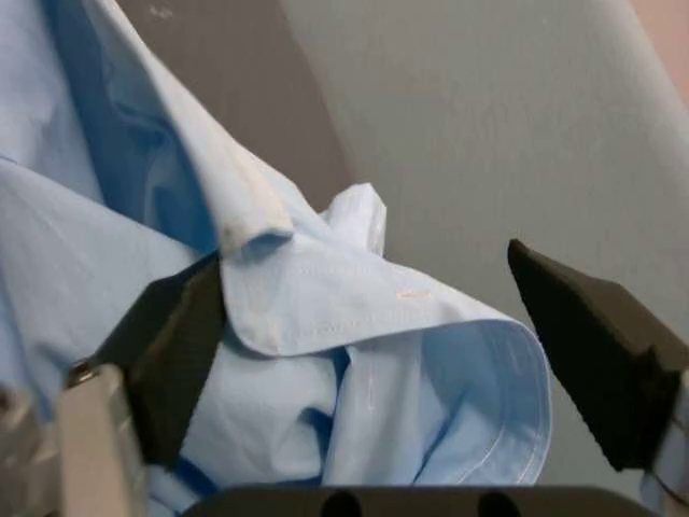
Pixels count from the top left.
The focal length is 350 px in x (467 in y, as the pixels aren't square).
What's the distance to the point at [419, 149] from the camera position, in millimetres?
462mm
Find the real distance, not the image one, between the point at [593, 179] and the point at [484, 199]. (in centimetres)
11.1cm
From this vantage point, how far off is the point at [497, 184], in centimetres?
41.9cm
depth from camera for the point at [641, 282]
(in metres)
0.362m
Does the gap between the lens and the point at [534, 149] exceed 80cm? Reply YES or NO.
NO
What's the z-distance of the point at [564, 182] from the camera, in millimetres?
385mm
